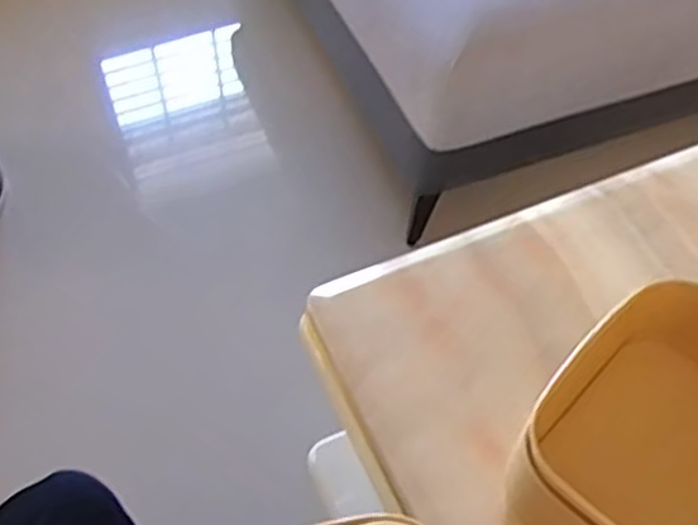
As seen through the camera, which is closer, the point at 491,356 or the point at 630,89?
the point at 491,356

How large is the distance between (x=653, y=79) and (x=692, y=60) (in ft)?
0.164

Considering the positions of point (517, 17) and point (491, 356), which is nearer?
point (491, 356)

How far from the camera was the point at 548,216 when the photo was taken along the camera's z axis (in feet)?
2.306

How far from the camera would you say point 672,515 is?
0.481 m

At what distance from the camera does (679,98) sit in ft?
4.201

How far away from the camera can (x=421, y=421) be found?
0.603 meters

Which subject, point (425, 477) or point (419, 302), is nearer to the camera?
point (425, 477)

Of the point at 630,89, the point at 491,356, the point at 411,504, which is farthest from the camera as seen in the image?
the point at 630,89

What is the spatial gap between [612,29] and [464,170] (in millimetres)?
285

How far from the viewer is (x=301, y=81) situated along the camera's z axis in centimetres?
191.0

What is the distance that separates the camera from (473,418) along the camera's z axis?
0.604 m

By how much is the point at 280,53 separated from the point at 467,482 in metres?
1.502

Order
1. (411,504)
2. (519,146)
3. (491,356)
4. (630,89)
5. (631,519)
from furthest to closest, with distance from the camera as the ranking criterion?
(519,146), (630,89), (491,356), (411,504), (631,519)

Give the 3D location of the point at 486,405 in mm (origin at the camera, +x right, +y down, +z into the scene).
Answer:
(102, 107, 611)

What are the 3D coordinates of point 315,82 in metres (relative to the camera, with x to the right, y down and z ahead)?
(-0.081, -0.431, 1.896)

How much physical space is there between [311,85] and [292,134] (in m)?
0.149

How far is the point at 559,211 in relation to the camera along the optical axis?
708 mm

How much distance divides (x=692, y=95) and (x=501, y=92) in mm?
484

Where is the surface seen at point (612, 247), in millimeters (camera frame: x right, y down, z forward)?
(218, -13, 686)

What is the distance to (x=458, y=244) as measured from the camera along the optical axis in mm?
685

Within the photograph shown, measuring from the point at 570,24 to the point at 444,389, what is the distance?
0.516 meters

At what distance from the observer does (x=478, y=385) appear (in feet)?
2.032
